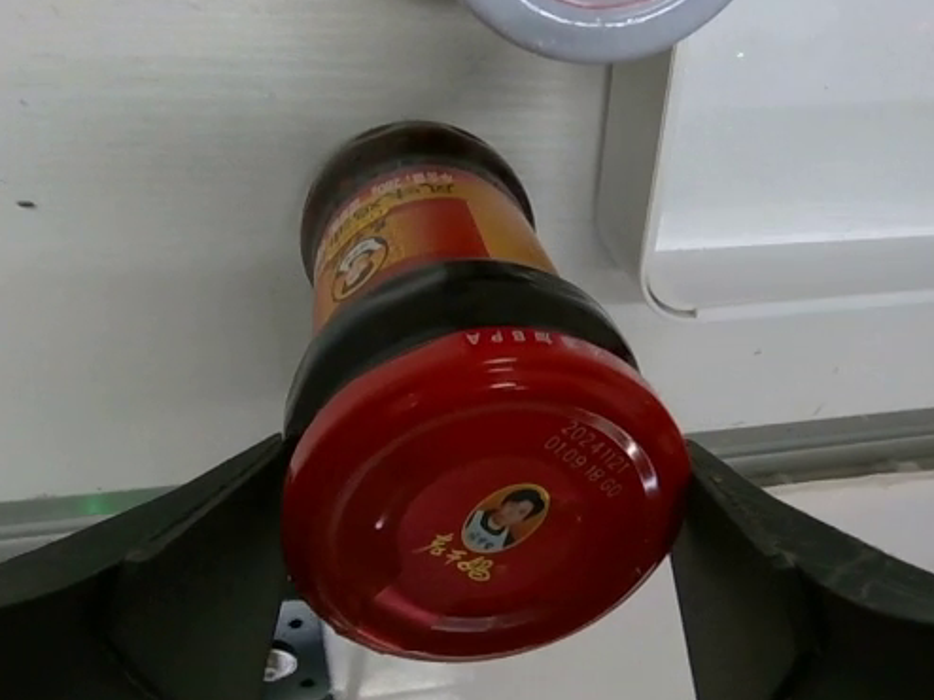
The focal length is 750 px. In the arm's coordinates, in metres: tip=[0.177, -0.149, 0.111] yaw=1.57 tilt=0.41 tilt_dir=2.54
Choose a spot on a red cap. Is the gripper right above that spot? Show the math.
Red cap: at (486, 490)
Where the gripper would land: (480, 453)
Error right in the image ~ -0.005 m
Error up in the image ~ 0.017 m, ignoring height (the point only appears below the landing spot because of the viewpoint)
Image right, in the arm's axes = (cos(yaw), sin(yaw)) = (cos(1.57), sin(1.57)) = (0.001, 1.000)
Image up, in the arm's axes = (-sin(yaw), cos(yaw)) = (-1.000, 0.001)
Move = error right * image right + error up * image up = -0.005 * (0.001, 1.000) + 0.017 * (-1.000, 0.001) = (-0.017, -0.005) m
New position = tip + move = (0.177, -0.149) + (-0.017, -0.005) = (0.160, -0.154) m
Length of the move = sqrt((-0.017)**2 + (-0.005)**2) = 0.018 m
Lined up (within 0.02 m)? 0.018 < 0.02, so yes
